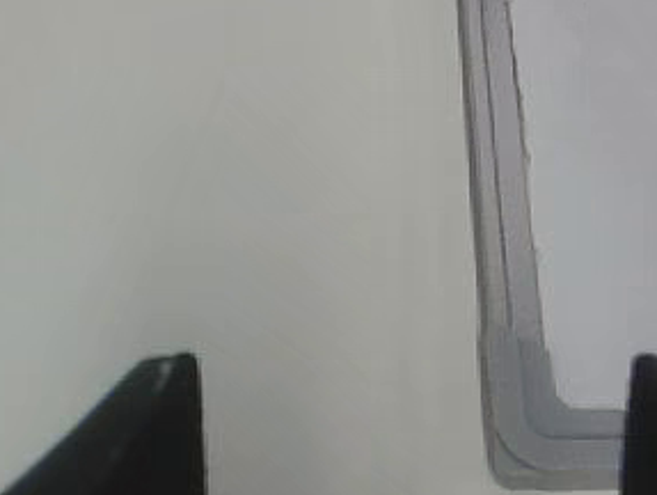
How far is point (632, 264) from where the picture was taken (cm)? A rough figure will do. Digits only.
38

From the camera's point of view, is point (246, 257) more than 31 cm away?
Yes

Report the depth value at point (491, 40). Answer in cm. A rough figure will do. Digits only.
44

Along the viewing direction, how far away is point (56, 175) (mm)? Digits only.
423

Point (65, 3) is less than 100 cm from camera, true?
Yes

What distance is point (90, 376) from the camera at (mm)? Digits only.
378

